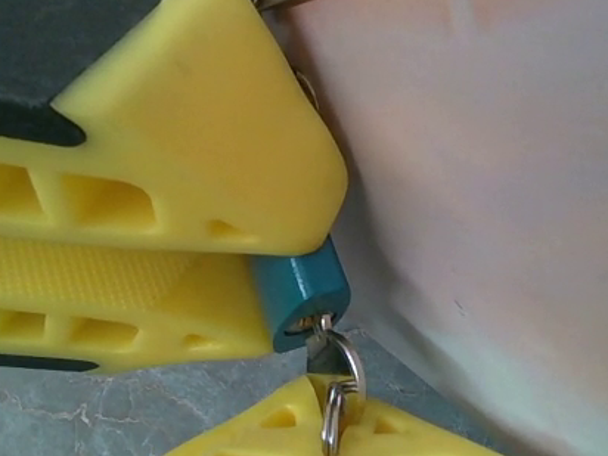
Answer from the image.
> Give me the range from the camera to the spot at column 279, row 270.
8 cm.
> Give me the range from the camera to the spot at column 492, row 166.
6 cm.
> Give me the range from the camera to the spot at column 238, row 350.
10 cm.
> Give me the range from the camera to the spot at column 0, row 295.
9 cm.
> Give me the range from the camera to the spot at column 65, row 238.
7 cm.
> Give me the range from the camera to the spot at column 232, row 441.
8 cm.
